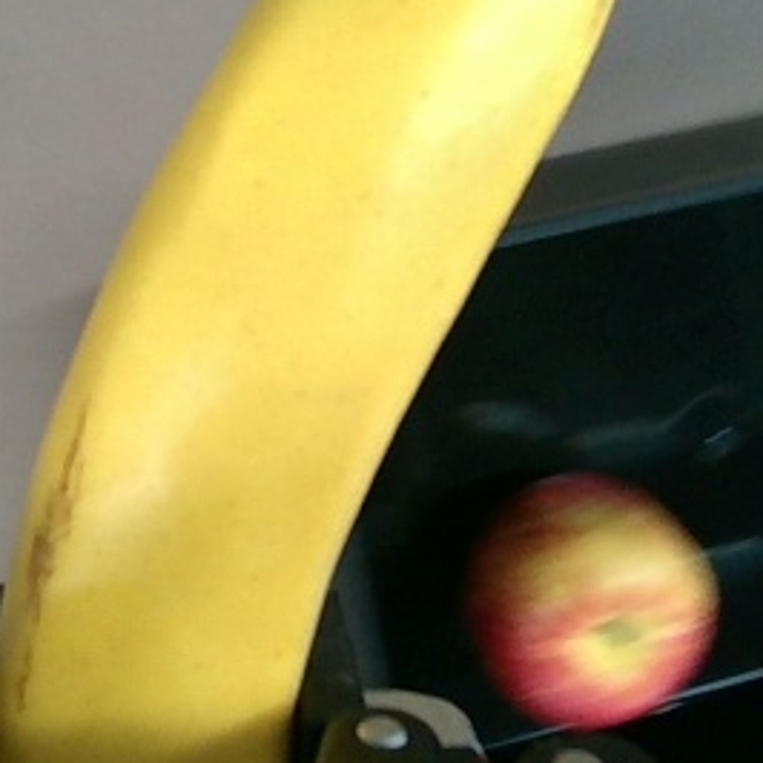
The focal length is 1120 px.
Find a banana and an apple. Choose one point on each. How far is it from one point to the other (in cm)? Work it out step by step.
Banana: at (348, 164), depth ≈ 11.0 cm
Apple: at (592, 586), depth ≈ 33.6 cm
Gap across the image ≈ 14.7 cm
Depth gap = 33.6 - 11.0 = 22.6 cm
Straight-line distance = sqrt(gap across the image^2 + depth gap^2) = sqrt(14.7^2 + 22.6^2) = 27.0 cm
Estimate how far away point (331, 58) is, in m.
0.111
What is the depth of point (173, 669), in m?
0.120
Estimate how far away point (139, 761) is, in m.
0.122
